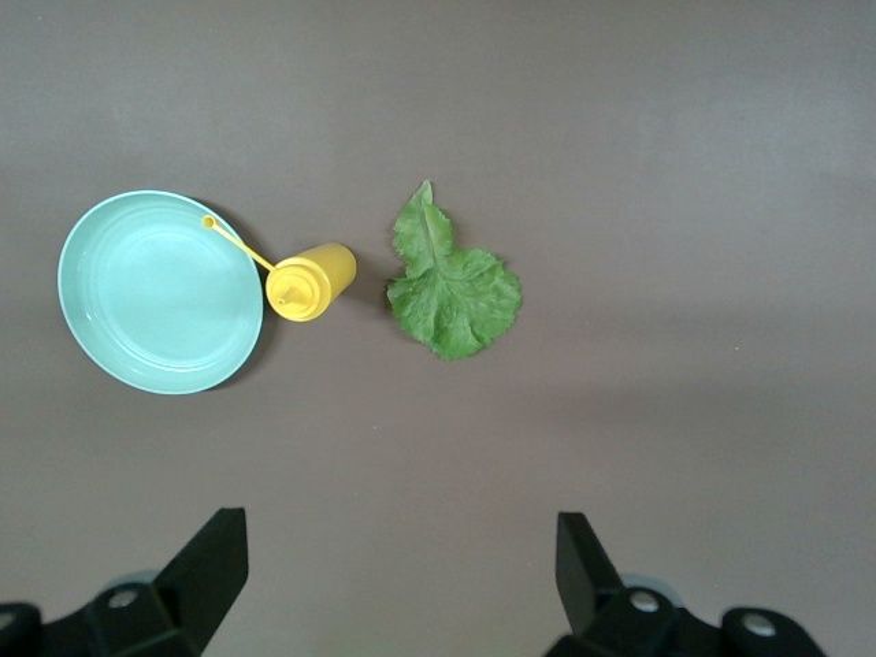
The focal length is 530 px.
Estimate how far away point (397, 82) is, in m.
0.48
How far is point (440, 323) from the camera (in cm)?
52.4
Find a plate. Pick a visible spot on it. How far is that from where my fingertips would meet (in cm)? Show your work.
Where the fingertips would meet: at (406, 523), depth ≈ 16.4 cm
Plate: at (162, 307), depth ≈ 52.8 cm
Forward = object depth − fingertip depth = 52.8 − 16.4 = 36.4 cm
Right of the fingertips ≈ -26.9 cm
Down from the fingertips ≈ -8.3 cm
Distance = √(forward² + right² + down²) = √(36.4² + (-26.9)² + (-8.3)²) = 46.0 cm
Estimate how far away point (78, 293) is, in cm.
51.4
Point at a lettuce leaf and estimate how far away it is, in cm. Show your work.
Position in the image: (455, 300)
Edge pixels: (396, 233), (493, 339)
Apparent span = √((493 − 396)² + (339 − 233)²) = 144 px
True span ≈ 14.1 cm
Depth = focal length × true span ÷ apparent span = 530 × 14.1 ÷ 144 = 51.9 cm
